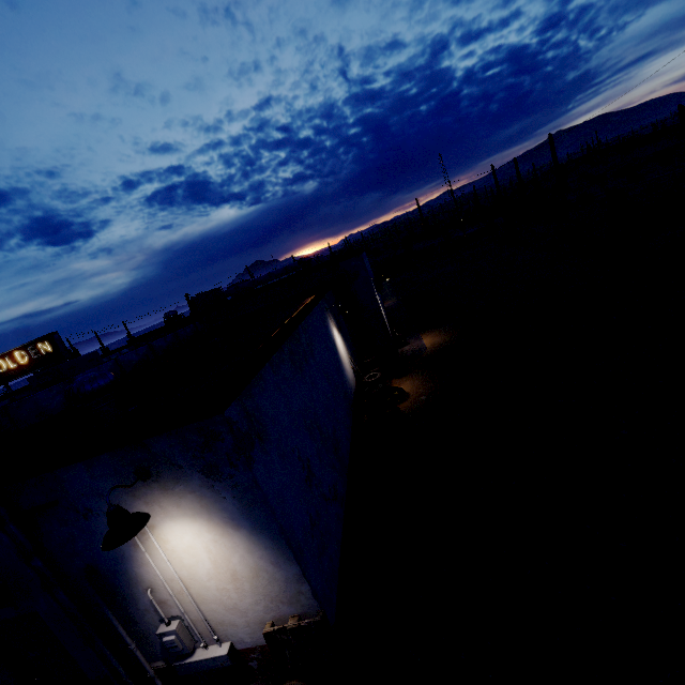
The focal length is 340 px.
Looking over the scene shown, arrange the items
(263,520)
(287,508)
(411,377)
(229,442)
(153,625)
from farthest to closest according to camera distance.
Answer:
(411,377), (153,625), (287,508), (263,520), (229,442)

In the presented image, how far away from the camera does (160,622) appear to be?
445cm

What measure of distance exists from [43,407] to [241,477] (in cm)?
359

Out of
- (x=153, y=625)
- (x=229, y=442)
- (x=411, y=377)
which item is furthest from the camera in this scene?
(x=411, y=377)

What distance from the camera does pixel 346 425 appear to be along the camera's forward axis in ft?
27.9

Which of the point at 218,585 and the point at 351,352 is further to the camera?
the point at 351,352

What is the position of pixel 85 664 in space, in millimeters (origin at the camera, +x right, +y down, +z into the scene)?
(-3599, 4497, 4789)

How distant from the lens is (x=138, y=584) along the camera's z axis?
4.30 m

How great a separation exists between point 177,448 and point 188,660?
9.97 feet

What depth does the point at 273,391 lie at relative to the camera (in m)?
4.99

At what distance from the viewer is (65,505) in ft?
13.3

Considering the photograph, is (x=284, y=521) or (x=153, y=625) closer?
(x=284, y=521)

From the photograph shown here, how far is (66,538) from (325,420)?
4.22 metres

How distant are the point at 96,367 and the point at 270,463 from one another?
393cm

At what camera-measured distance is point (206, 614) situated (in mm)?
4359

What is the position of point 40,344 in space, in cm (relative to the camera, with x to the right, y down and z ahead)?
(-1590, 8, 1802)

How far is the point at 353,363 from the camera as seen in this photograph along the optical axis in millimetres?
12102

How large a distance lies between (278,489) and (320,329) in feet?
18.8

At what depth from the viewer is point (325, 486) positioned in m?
5.72

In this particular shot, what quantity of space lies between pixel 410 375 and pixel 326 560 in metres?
8.79

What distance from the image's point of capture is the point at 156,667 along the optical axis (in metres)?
4.63

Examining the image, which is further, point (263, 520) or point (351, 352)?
point (351, 352)

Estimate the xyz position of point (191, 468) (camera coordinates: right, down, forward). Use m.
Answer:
(-1.67, 1.38, 3.77)
